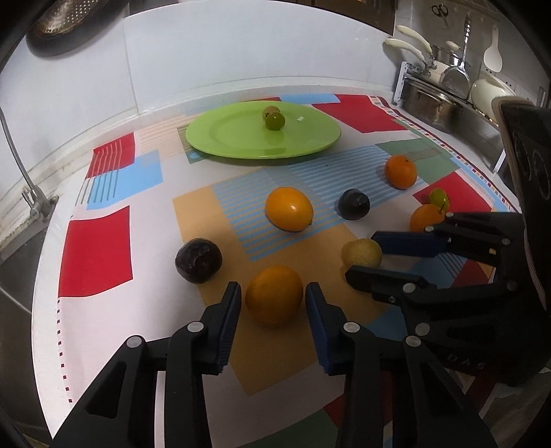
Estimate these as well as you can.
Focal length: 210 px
Question: I'm wondering how far the spot at <283, 254> is from the spot at <341, 320>. Give it in cm. Tell me briefly.
Answer: I'd say 8.0 centimeters.

Question: What is the depth value of the spot at <363, 168>, in cm? Tell me briefly.
Answer: It's roughly 23.6 centimeters from the lens.

Question: Report the depth value at the spot at <172, 350>. Give it in cm. Tell me briefly.
Answer: Roughly 6.1 centimeters from the viewpoint.

